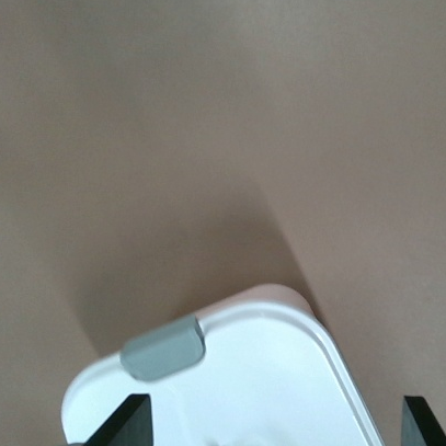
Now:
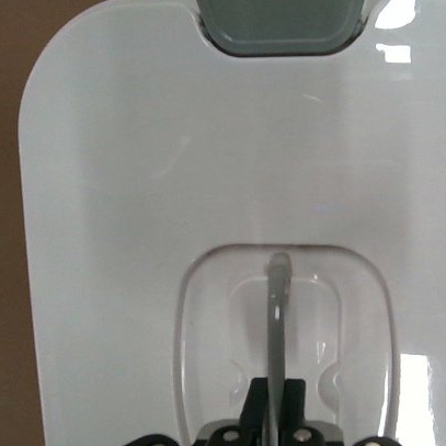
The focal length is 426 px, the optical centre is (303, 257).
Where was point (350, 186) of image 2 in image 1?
out of view
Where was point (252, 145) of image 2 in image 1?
out of view
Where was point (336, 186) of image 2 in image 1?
out of view
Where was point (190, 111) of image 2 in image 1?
out of view
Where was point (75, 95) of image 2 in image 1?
out of view
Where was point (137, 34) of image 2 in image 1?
out of view
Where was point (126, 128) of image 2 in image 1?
out of view
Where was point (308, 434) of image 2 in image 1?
on the gripper
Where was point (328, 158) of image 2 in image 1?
out of view
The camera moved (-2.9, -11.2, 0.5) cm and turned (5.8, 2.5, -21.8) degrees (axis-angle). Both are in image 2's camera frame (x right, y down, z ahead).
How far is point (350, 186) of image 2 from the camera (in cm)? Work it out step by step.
In image 1: out of view, so can't triangulate
Estimated depth ≈ 16.3 cm
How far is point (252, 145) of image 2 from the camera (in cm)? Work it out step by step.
In image 1: out of view, so can't triangulate
Estimated depth ≈ 16.4 cm
